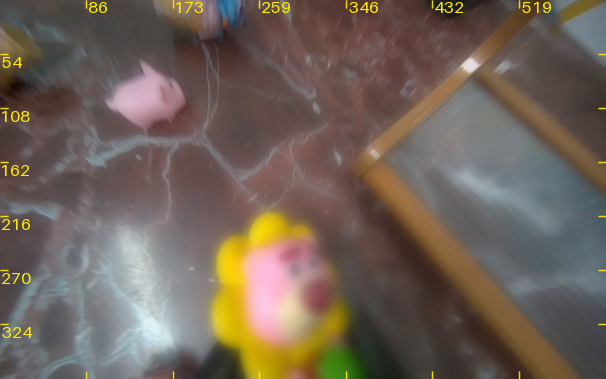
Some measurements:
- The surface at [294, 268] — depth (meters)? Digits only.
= 0.072
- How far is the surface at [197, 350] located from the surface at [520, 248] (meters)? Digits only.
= 0.258
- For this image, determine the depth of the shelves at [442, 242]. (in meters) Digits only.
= 0.146
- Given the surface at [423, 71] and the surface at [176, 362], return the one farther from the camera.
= surface at [423, 71]
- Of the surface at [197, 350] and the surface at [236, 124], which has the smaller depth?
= surface at [197, 350]
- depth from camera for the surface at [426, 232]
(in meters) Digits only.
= 0.147
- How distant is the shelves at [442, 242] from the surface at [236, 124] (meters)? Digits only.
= 0.180
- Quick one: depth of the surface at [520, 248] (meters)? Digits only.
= 0.178
